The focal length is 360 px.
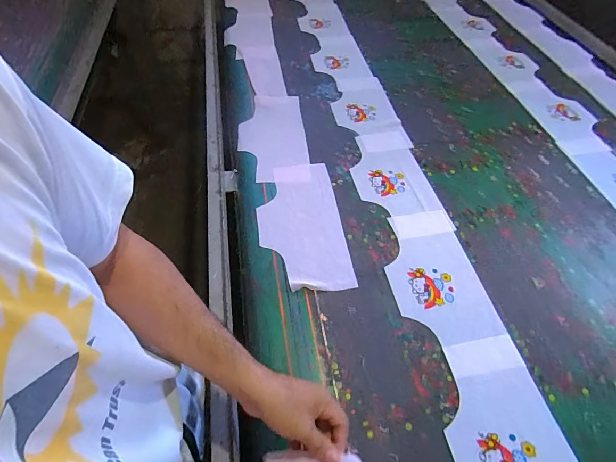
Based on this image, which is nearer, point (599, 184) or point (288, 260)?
point (288, 260)

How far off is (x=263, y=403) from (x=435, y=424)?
26.5 centimetres

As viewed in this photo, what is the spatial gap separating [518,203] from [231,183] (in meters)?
0.632

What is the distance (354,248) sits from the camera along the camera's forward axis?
0.696 metres

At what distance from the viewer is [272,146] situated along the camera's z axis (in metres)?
0.876

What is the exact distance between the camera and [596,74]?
115.3 centimetres

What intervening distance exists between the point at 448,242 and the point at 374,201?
17.3cm

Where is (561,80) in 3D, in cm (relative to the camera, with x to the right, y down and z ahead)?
(75.7, -44.9, 106.7)

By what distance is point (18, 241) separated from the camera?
0.207 meters

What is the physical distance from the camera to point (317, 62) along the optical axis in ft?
3.587

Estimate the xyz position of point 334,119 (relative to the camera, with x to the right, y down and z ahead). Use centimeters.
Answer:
(6.8, -29.4, 93.6)

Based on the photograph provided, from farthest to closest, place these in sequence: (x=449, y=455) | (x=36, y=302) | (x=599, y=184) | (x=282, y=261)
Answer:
(x=599, y=184)
(x=282, y=261)
(x=449, y=455)
(x=36, y=302)

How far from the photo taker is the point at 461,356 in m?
0.570

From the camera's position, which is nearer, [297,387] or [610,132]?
[297,387]

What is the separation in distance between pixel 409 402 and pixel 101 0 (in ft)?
5.958

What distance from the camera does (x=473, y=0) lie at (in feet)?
4.506

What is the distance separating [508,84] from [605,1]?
0.647 m

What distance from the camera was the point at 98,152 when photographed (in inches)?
13.82

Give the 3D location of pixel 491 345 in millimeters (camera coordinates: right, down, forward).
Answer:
(299, 185, 582)

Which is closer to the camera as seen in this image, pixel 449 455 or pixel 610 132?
pixel 449 455

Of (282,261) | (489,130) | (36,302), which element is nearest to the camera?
(36,302)

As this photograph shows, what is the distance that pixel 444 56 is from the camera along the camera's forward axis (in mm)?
1157

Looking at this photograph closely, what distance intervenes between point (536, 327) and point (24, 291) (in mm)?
692
